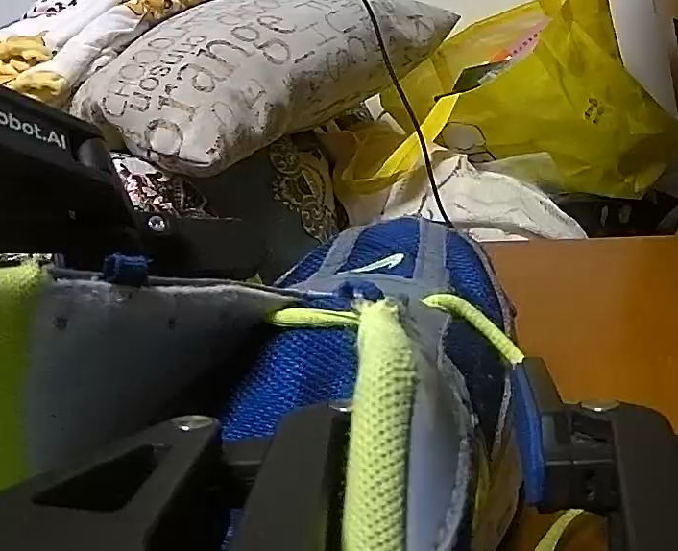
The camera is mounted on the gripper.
Please identify which of the spot at pixel (589, 255) and the spot at pixel (366, 198) is nearest the camera.
The nearer one is the spot at pixel (589, 255).
Does the spot at pixel (24, 504) or the spot at pixel (206, 239) sit farther from the camera?
The spot at pixel (206, 239) is deeper.
Work out how far the spot at pixel (24, 504) is from the spot at pixel (206, 239). Use centimeters.
approx 12.7 cm
